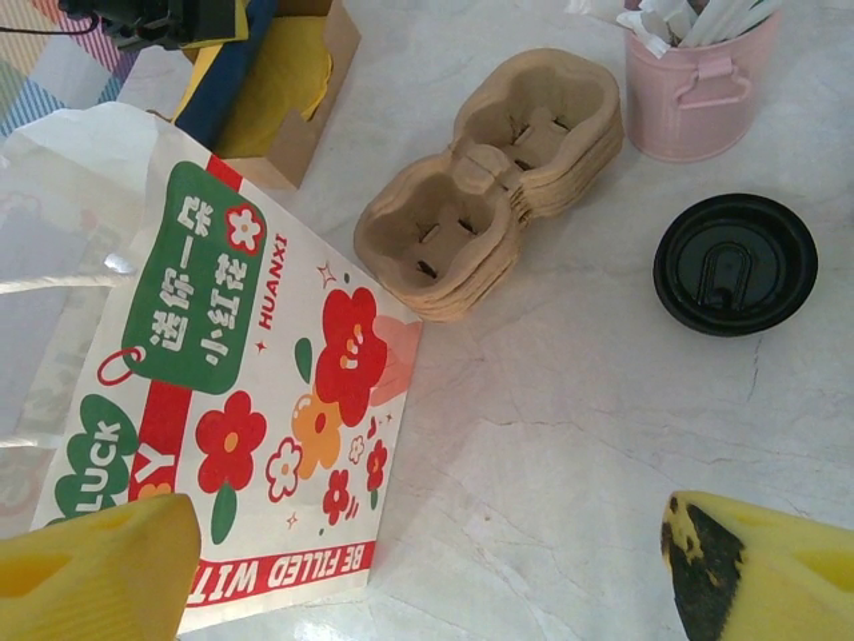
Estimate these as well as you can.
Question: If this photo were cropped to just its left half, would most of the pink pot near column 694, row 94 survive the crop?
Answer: No

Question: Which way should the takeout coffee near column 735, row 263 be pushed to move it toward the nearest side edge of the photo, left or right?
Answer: Right

